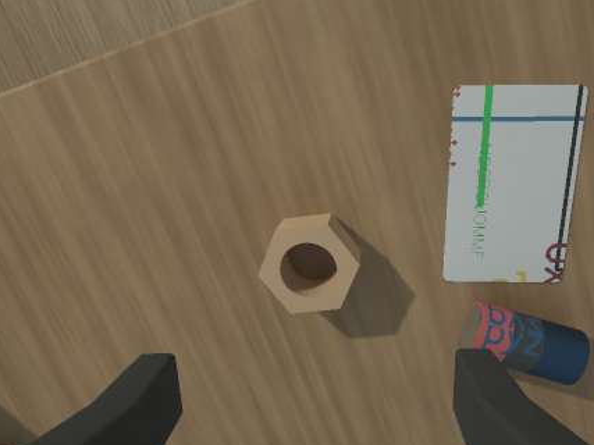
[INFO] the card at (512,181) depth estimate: 0.209 metres
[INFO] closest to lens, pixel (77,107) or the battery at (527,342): The battery at (527,342)
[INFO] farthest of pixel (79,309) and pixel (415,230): Pixel (79,309)
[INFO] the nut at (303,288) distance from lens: 0.224 metres
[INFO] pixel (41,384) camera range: 0.274 metres
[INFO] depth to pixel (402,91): 0.208 metres
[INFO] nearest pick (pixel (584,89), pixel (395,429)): Pixel (584,89)
